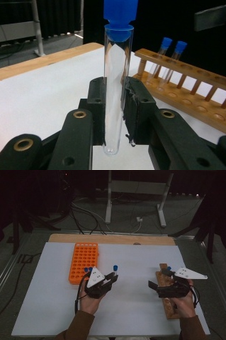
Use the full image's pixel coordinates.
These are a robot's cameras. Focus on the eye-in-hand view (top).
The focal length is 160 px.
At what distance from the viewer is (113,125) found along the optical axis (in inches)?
3.55

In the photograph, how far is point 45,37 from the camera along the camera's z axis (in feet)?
6.946

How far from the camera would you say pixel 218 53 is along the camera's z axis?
2.875 ft

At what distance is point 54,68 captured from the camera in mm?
408

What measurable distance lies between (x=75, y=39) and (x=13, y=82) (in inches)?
81.80

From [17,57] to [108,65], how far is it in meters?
1.934

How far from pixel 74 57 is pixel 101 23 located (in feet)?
3.289

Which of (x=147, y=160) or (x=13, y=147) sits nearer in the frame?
(x=13, y=147)

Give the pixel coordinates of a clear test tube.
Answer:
(116, 88)

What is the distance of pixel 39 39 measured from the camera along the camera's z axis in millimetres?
1604

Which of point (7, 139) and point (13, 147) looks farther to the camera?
point (7, 139)

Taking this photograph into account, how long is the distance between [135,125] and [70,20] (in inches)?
99.91

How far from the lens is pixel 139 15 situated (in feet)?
3.610

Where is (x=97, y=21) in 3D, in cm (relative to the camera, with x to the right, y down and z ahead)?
(-14.3, -57.1, 137.8)

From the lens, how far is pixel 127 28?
6.6 cm

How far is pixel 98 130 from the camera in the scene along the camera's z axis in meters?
0.083

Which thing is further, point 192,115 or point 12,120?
point 192,115

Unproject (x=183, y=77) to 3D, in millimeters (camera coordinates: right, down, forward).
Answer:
(156, -17, 359)
